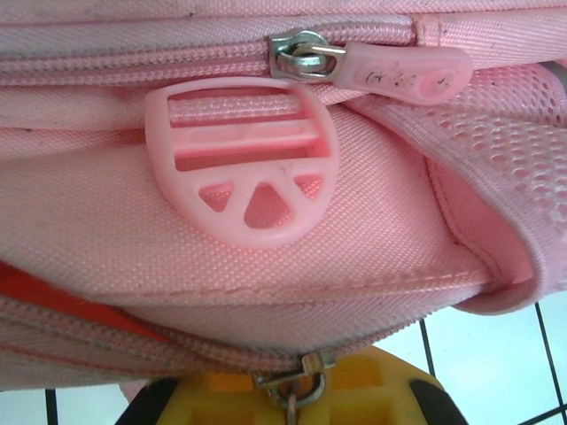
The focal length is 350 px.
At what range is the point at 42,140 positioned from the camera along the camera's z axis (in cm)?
6.3

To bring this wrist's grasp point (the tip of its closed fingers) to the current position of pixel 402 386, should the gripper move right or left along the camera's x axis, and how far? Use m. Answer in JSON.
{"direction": "right", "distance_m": 0.020}

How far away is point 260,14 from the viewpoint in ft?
0.22

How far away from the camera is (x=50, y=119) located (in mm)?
62

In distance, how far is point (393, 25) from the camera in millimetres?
72

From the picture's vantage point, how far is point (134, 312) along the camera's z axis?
54mm

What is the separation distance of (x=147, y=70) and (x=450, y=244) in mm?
65

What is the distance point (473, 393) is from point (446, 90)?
0.22 m

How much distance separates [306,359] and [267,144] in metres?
0.04

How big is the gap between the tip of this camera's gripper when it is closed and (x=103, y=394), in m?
0.12

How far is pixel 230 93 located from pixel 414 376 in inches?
2.54

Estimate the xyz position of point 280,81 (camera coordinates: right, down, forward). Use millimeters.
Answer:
(0, -27, 70)

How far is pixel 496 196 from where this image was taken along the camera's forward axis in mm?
62

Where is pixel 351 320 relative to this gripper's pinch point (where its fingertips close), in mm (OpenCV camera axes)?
(11, -16, -33)

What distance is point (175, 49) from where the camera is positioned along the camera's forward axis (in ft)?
0.20

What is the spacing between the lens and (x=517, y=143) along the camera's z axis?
70mm

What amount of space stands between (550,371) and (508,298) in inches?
9.72

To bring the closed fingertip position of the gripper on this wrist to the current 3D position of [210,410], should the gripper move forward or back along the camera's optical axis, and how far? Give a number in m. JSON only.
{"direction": "back", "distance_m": 0.035}

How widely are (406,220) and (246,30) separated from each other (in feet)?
0.15

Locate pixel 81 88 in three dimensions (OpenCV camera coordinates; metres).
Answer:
(-0.036, -0.023, 0.063)

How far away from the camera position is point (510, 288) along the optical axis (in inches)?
2.50

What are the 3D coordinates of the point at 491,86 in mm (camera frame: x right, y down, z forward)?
(52, -32, 86)
